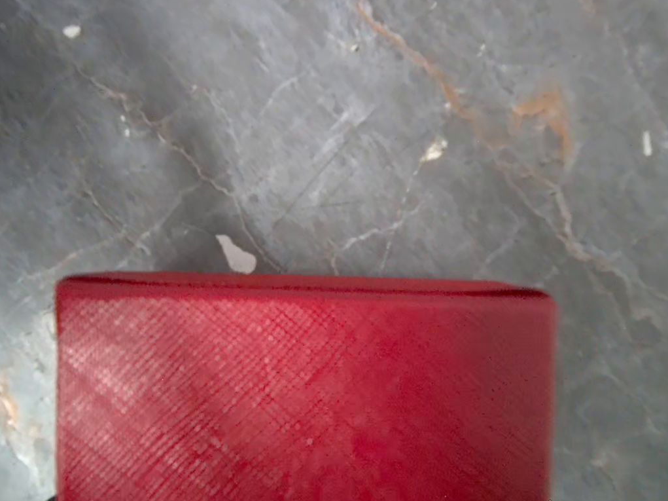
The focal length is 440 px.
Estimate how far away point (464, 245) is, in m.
0.108
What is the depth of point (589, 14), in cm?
10.8
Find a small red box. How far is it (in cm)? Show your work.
Location: (305, 432)
Endpoints: (58, 465), (548, 465)
Apparent size = 548 - 58 = 490 px
Physical size ≈ 8.0 cm
Distance = focal length × physical size / apparent size = 440 × 8.0 / 490 = 7.2 cm
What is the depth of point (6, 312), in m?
0.107
